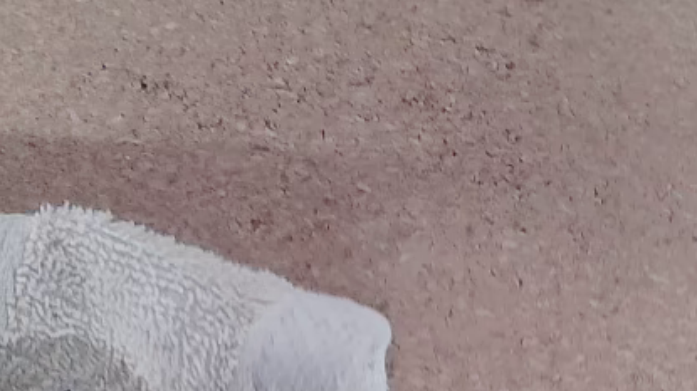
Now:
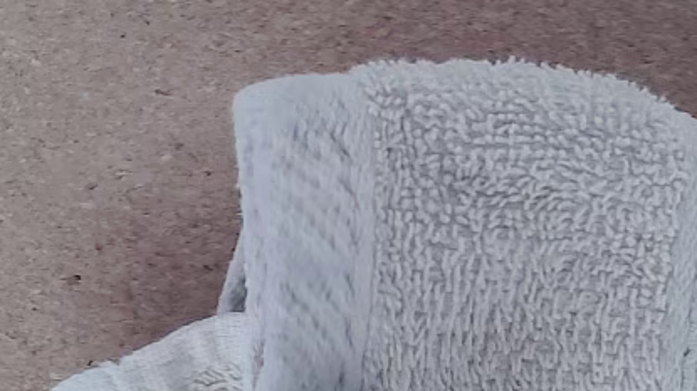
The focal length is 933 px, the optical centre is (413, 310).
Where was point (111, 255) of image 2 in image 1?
out of view
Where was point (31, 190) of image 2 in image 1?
out of view
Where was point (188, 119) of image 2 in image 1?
out of view
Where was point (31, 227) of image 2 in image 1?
out of view
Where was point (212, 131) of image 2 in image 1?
out of view
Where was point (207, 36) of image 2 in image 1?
out of view
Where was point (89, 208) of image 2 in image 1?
out of view
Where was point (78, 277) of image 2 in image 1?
out of view
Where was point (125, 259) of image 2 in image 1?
out of view
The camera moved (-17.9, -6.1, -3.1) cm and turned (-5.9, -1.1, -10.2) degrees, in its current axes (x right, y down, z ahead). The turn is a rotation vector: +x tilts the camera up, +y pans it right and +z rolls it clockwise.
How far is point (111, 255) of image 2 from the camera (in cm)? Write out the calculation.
Same point in image 1: out of view, so can't triangulate
Depth ≈ 16.0 cm
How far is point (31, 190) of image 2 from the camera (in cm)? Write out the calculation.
Same point in image 1: out of view, so can't triangulate
Depth ≈ 15.8 cm
